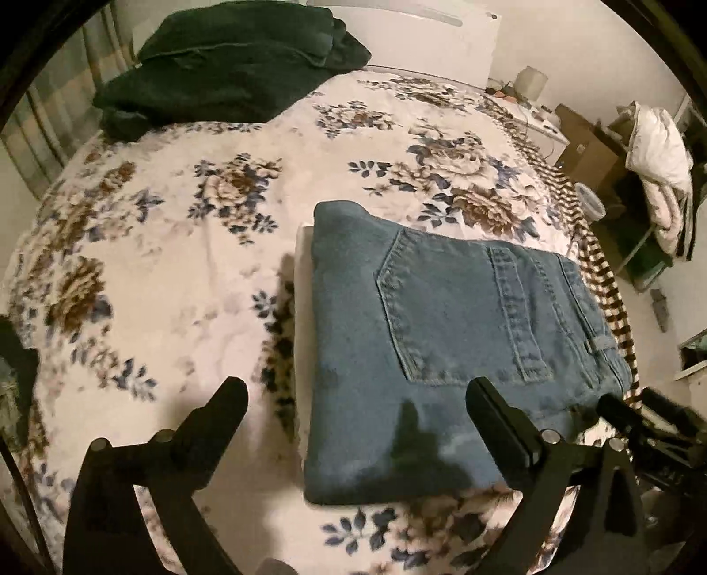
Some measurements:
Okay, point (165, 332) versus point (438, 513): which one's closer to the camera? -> point (438, 513)
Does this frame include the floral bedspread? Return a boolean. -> true
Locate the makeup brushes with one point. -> not in frame
